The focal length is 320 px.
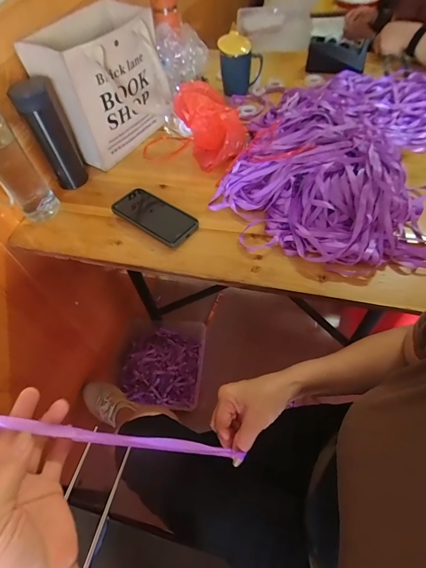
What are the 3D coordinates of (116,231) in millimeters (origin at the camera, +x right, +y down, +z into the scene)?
(-182, -100, 610)

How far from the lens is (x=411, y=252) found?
1.704 feet

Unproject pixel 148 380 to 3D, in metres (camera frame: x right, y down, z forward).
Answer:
(-0.217, 0.326, 1.095)

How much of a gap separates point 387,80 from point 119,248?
789 mm

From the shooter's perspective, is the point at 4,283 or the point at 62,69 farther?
the point at 4,283

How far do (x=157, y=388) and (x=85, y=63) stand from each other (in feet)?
2.969

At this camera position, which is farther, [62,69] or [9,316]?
[9,316]

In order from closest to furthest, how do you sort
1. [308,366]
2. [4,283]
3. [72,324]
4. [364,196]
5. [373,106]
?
[308,366] → [364,196] → [4,283] → [373,106] → [72,324]

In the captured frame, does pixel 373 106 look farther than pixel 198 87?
Yes

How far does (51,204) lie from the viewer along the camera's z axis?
2.229ft

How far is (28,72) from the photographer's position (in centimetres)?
60.5

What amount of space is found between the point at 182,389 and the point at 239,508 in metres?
0.649

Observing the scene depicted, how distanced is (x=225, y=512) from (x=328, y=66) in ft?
3.477

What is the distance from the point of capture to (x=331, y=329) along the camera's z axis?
1090 mm

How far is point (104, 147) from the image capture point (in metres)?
0.681

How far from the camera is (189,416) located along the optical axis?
1127mm

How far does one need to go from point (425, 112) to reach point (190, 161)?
21.26 inches

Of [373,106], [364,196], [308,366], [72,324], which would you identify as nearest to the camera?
[308,366]

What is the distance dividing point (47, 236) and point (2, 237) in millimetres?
82

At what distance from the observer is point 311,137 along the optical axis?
583 millimetres

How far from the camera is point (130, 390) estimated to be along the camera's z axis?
1.108m

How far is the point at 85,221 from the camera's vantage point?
2.078 feet

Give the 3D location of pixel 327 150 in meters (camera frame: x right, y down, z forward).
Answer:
(0.196, -0.229, 0.555)
